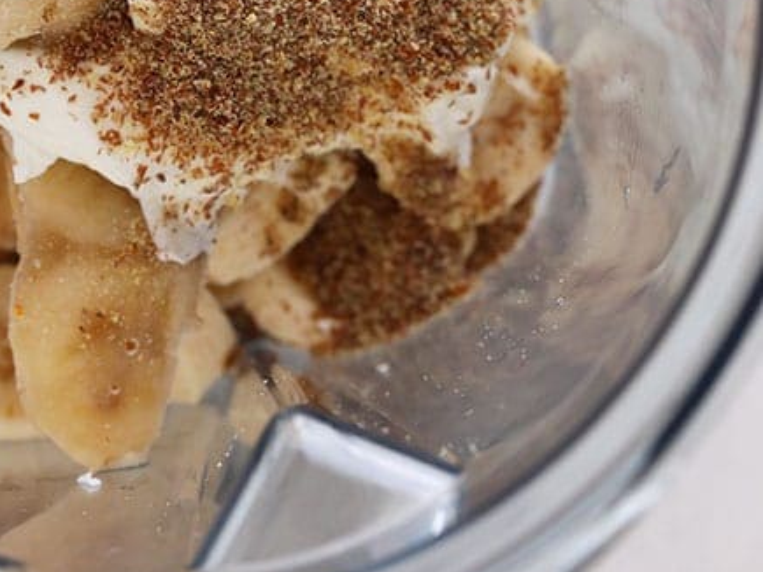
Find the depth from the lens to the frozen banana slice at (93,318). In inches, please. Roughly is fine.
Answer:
16
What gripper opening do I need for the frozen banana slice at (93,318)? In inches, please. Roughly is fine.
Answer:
1
